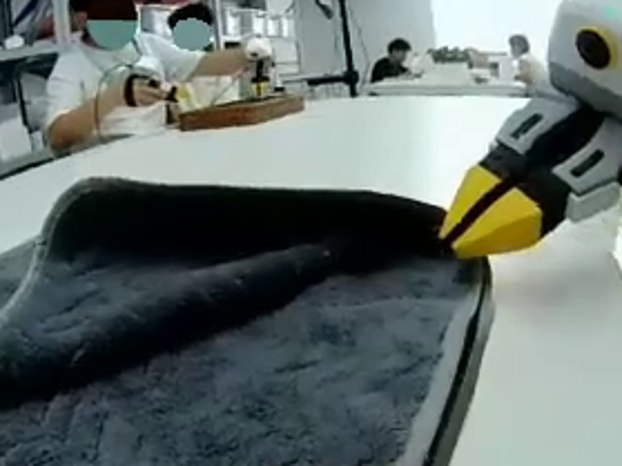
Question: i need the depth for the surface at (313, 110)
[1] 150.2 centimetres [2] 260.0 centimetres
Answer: [1]

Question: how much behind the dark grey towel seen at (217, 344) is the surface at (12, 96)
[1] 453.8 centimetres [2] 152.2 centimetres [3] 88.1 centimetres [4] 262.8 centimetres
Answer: [4]

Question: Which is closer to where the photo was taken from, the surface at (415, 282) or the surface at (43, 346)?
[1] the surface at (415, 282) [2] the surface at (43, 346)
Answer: [2]

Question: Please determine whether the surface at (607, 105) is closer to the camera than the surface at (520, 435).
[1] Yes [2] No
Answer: [2]

